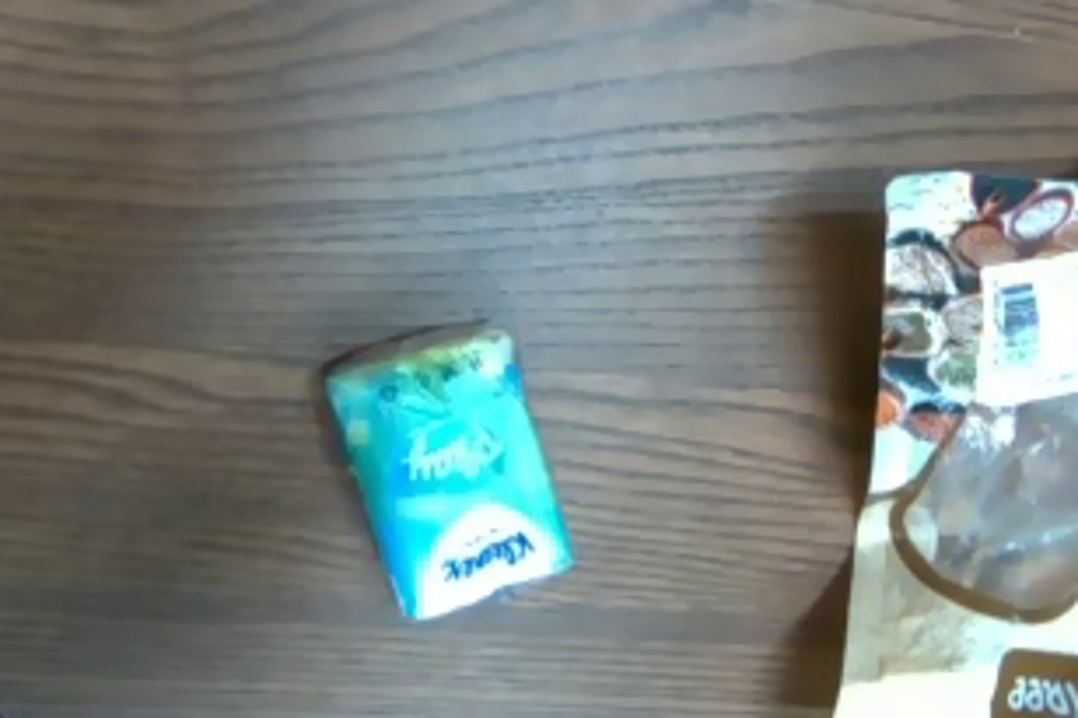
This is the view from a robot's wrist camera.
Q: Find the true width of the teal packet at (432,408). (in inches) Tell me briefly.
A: The teal packet at (432,408) measures 1.9 in across.
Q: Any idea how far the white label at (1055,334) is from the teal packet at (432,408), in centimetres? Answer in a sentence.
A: Measured point to point, the white label at (1055,334) and the teal packet at (432,408) are 17.3 cm apart.
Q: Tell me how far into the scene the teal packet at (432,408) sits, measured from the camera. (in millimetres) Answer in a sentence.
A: From the lens, the teal packet at (432,408) is about 310 mm away.
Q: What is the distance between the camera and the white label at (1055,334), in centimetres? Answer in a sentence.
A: The white label at (1055,334) is at a depth of 31.4 cm.
